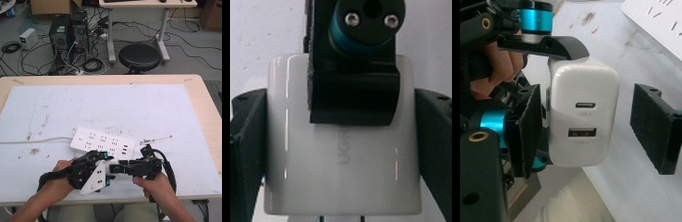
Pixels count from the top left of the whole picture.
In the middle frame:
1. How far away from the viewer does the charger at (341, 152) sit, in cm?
8.1 cm
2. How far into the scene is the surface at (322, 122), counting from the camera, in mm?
81 mm
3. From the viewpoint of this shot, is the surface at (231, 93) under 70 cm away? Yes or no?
yes
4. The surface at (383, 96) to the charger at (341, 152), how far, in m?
0.018 m
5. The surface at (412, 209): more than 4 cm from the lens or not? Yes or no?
yes
